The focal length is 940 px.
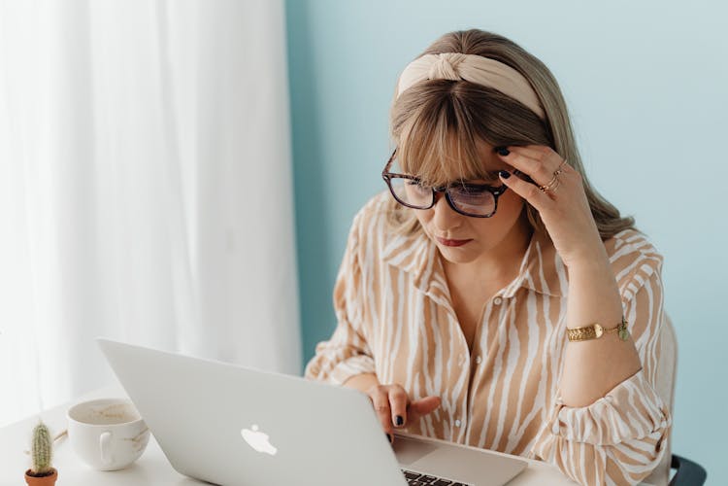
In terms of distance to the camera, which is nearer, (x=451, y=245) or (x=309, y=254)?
(x=451, y=245)

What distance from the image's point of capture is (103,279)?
2.05m

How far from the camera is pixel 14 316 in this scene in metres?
1.88

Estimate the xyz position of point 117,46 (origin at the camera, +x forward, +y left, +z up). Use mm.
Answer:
(2037, 534, 426)

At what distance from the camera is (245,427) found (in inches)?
44.6

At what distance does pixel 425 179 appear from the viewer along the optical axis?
4.57 feet

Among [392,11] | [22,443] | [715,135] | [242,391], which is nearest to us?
[242,391]

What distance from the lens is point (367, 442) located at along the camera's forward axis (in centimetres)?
104

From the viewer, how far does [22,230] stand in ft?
6.20

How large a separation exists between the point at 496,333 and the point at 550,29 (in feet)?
2.68

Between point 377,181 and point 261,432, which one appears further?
point 377,181

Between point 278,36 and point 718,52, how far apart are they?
1081 mm

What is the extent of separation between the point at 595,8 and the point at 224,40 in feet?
2.90

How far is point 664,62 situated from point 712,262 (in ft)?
1.37

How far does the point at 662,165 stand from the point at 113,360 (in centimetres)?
123

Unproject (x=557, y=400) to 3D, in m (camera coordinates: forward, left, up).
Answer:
(1.34, -0.28, -0.23)

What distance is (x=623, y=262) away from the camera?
1.44 m

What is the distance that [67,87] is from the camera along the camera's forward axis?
1924 millimetres

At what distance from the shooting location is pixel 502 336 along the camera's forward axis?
1.51 meters

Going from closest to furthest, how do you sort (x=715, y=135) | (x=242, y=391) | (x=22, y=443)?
(x=242, y=391)
(x=22, y=443)
(x=715, y=135)

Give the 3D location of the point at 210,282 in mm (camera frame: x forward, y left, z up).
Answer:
(2311, 378, -97)

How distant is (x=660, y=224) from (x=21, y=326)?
133 centimetres

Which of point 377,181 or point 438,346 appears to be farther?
point 377,181
